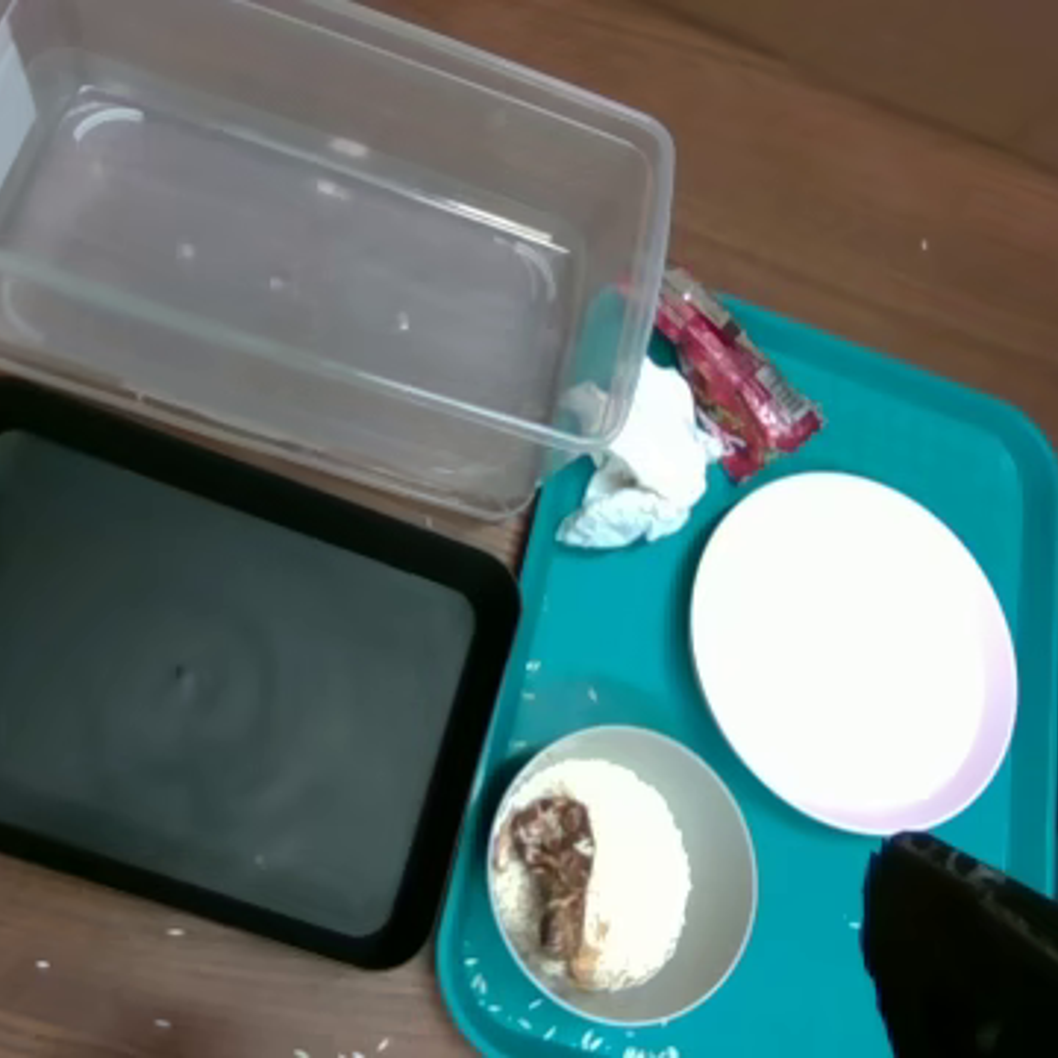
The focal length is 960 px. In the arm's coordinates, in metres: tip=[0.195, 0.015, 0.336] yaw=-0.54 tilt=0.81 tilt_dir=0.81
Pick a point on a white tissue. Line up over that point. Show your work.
White tissue: at (656, 459)
Going straight down, the gripper lands at: (230, 854)
Gap right in the image ≈ 0.195 m
Gap up in the image ≈ 0.190 m
Image right, in the arm's axes = (cos(yaw), sin(yaw)) = (cos(-0.54), sin(-0.54)) = (0.858, -0.514)
Image up, in the arm's axes = (-sin(yaw), cos(yaw)) = (0.514, 0.858)
Move = gap right * image right + gap up * image up = 0.195 * (0.858, -0.514) + 0.190 * (0.514, 0.858) = (0.265, 0.063) m
Goal = tip + move = (0.195, 0.015) + (0.265, 0.063) = (0.460, 0.078) m
Distance to move = sqrt(0.265^2 + 0.063^2) = 0.272 m
Lined up to begin with (within 0.02 m)? 0.272 >= 0.02, so no
